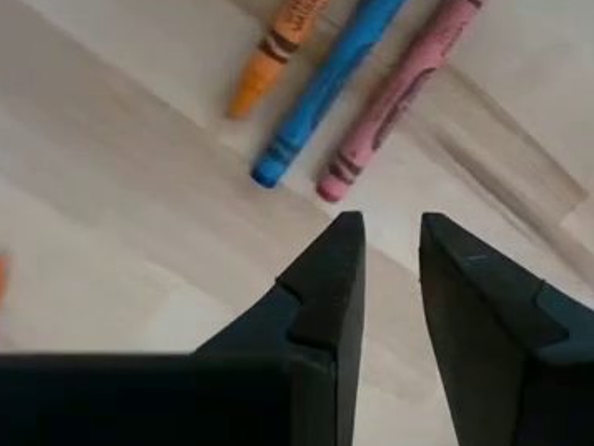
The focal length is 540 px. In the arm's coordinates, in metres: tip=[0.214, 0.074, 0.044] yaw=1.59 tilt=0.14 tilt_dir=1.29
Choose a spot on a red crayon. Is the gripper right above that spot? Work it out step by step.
Red crayon: at (425, 60)
Spot straight below the gripper: (365, 142)
Error right in the image ~ 0.016 m
Error up in the image ~ 0.023 m
Image right, in the arm's axes = (cos(yaw), sin(yaw)) = (cos(1.59), sin(1.59)) = (-0.019, 1.000)
Image up, in the arm's axes = (-sin(yaw), cos(yaw)) = (-1.000, -0.019)
Move = error right * image right + error up * image up = 0.016 * (-0.019, 1.000) + 0.023 * (-1.000, -0.019) = (-0.023, 0.016) m
Goal = tip + move = (0.214, 0.074) + (-0.023, 0.016) = (0.191, 0.090) m
Length of the move = sqrt((-0.023)**2 + 0.016**2) = 0.028 m
Lined up (within 0.02 m)? 0.028 >= 0.02, so no
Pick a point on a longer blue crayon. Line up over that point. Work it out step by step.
Longer blue crayon: at (376, 12)
Spot straight below the gripper: (365, 142)
Error right in the image ~ 0.003 m
Error up in the image ~ 0.037 m
Image right, in the arm's axes = (cos(yaw), sin(yaw)) = (cos(1.59), sin(1.59)) = (-0.019, 1.000)
Image up, in the arm's axes = (-sin(yaw), cos(yaw)) = (-1.000, -0.019)
Move = error right * image right + error up * image up = 0.003 * (-0.019, 1.000) + 0.037 * (-1.000, -0.019) = (-0.037, 0.002) m
Goal = tip + move = (0.214, 0.074) + (-0.037, 0.002) = (0.177, 0.076) m
Length of the move = sqrt((-0.037)**2 + 0.002**2) = 0.037 m
Lined up before moving (within 0.02 m)? 0.037 >= 0.02, so no
